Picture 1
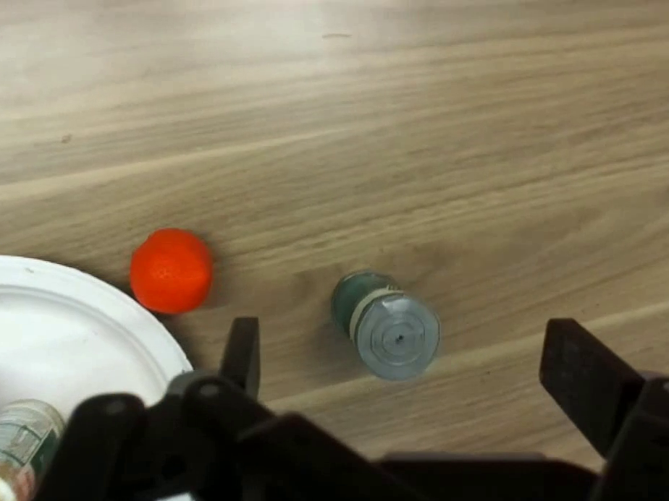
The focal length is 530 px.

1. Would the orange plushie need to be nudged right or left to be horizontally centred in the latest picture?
Right
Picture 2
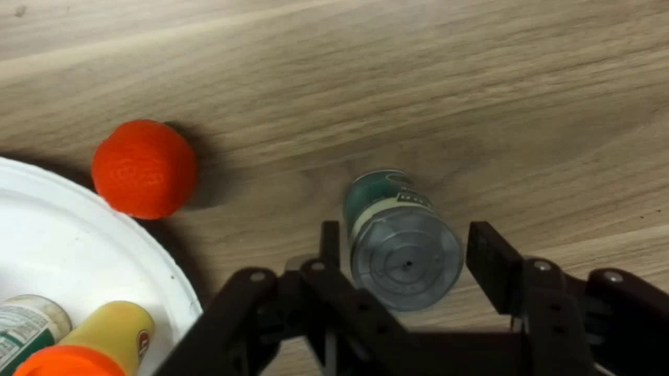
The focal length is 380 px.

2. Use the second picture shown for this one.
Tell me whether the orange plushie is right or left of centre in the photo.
Left
